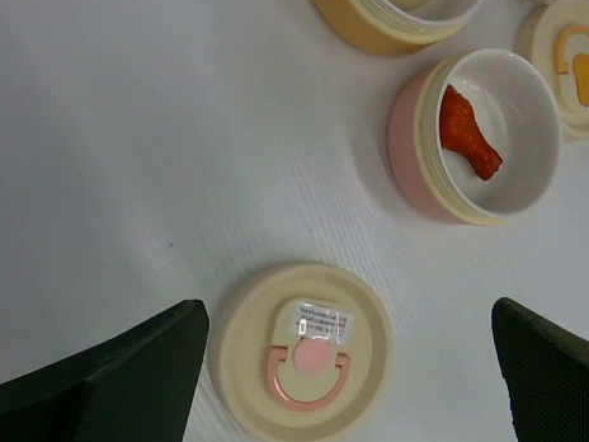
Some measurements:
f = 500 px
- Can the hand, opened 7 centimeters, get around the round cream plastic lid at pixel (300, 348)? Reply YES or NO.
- NO.
